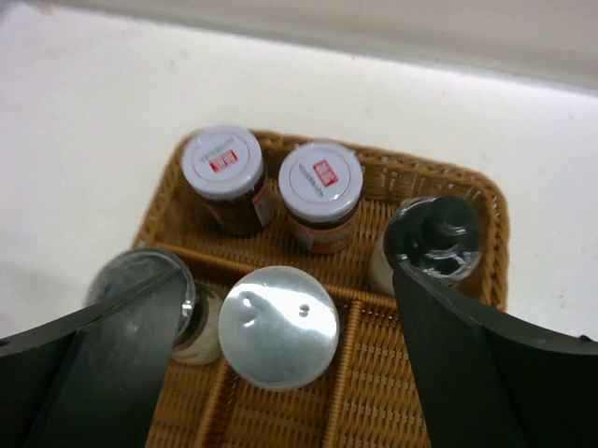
Give the pixel coordinates of a black-capped bottle. If it isn't there, say "absent". (433, 234)
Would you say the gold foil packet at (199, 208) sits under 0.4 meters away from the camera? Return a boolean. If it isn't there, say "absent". absent
Give a pixel on a silver-topped cylinder, and its distance along the optical axis in metres. If it isn't there, say "absent". (279, 327), 0.173 meters
